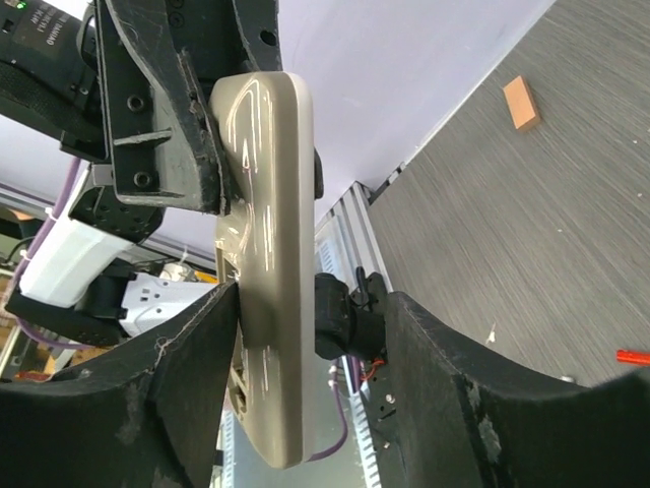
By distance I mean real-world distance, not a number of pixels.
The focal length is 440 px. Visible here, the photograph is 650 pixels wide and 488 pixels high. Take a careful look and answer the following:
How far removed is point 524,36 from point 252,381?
606mm

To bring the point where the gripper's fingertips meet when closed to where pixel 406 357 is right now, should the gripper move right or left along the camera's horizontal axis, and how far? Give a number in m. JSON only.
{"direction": "right", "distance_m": 0.023}

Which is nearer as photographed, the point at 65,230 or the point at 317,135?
the point at 65,230

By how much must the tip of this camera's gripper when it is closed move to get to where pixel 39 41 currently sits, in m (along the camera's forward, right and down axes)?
(0.077, -0.145, -0.124)

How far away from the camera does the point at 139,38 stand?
0.480 ft

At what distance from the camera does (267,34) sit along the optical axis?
0.581 feet

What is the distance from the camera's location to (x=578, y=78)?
0.482 m

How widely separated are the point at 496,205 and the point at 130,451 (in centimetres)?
51.4

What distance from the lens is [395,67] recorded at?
657 mm

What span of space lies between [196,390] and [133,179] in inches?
4.43

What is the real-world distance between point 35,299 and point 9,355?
11.768 feet

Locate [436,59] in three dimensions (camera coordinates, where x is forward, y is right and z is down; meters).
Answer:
(0.657, 0.166, -0.276)

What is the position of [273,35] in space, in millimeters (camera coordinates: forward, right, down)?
(177, -21, -84)

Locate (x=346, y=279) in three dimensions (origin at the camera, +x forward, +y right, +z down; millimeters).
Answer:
(714, 35, 57)

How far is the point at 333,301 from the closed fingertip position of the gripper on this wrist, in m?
0.363

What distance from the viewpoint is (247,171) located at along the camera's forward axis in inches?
4.85

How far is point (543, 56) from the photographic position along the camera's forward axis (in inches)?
21.02

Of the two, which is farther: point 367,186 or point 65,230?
point 367,186

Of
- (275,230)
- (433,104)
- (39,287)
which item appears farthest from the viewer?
(433,104)

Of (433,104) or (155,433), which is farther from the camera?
(433,104)

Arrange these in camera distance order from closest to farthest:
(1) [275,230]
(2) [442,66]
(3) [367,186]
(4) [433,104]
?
(1) [275,230]
(2) [442,66]
(4) [433,104]
(3) [367,186]

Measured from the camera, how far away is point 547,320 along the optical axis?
0.416 meters

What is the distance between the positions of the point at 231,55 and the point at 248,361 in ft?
0.410

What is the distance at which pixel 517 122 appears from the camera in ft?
1.693

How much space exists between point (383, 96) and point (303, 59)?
0.459 ft

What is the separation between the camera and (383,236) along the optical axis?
67.8 cm

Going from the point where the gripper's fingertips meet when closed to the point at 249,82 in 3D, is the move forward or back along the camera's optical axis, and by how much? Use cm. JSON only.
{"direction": "back", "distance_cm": 3.2}
